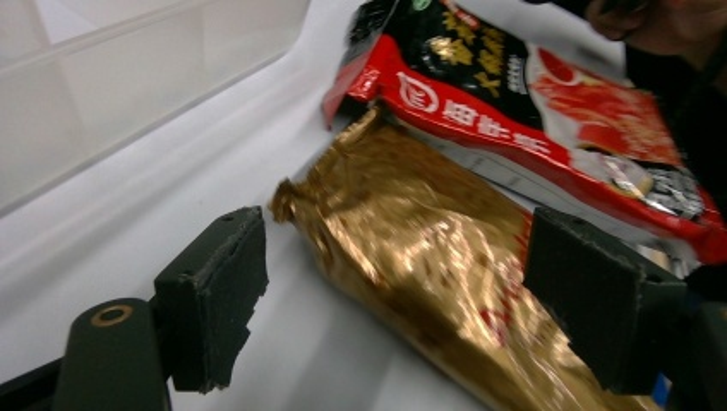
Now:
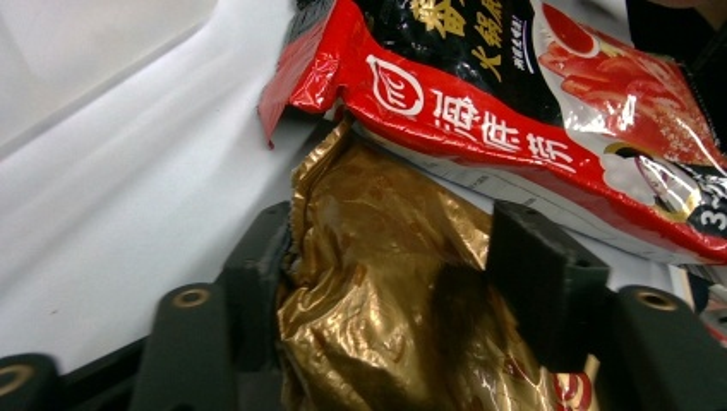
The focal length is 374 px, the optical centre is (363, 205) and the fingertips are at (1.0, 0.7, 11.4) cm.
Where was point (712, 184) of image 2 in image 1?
[662, 175]
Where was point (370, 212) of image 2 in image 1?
[386, 165]
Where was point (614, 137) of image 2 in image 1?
[584, 139]
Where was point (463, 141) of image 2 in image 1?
[464, 130]
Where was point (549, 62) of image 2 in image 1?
[538, 87]
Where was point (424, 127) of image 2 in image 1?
[436, 118]
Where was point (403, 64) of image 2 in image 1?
[424, 80]
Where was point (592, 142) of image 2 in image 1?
[565, 141]
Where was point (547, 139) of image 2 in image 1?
[530, 137]
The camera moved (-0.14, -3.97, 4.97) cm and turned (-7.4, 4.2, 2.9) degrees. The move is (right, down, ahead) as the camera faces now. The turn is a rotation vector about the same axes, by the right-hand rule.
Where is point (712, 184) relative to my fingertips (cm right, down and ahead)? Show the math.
Same point in image 1: (662, 175)
Lens distortion: small
Corrected for the turn = (662, 175) rotated by (7.4, -4.2, -2.9) degrees = (622, 114)
Parallax in x = 622 - 712 = -90 px
Pixels from centre = 622 - 363 = 259 px
Depth = (focal length * move right - pixels from centre * move ahead) / parallax = (374 * (-0.14) - 259 * 4.97) / (-90) = (-52.36 - 1287.23) / (-90) = -1339.59 / (-90) = 14.9 cm
Right of the camera ≈ 14.1 cm
Down from the camera ≈ -0.9 cm
Offset = (right, down, depth) - fingertips = (14.1, -0.9, 14.9) - (1.0, 0.7, 11.4) = (13.1, -1.6, 3.5) cm
Would closing now pinch that exact spot? no
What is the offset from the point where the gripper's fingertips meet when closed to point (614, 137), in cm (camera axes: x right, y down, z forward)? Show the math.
Same point in image 1: (584, 139)
Lens distortion: small
Corrected for the turn = (584, 139) rotated by (7.4, -4.2, -2.9) degrees = (550, 81)
Parallax in x = 550 - 614 = -64 px
Pixels from centre = 550 - 363 = 187 px
Depth = (focal length * move right - pixels from centre * move ahead) / parallax = (374 * (-0.14) - 187 * 4.97) / (-64) = (-52.36 - 929.39) / (-64) = -981.75 / (-64) = 15.3 cm
Right of the camera = (x - centre x) * depth / focal length = (614 - 363) * 15.3 / 374 = 10.3 cm
Down from the camera = (y - centre y) * depth / focal length = (137 - 205) * 15.3 / 374 = -2.8 cm
Offset = (right, down, depth) - fingertips = (10.3, -2.8, 15.3) - (1.0, 0.7, 11.4) = (9.3, -3.5, 3.9) cm
Would closing now pinch that exact spot? no
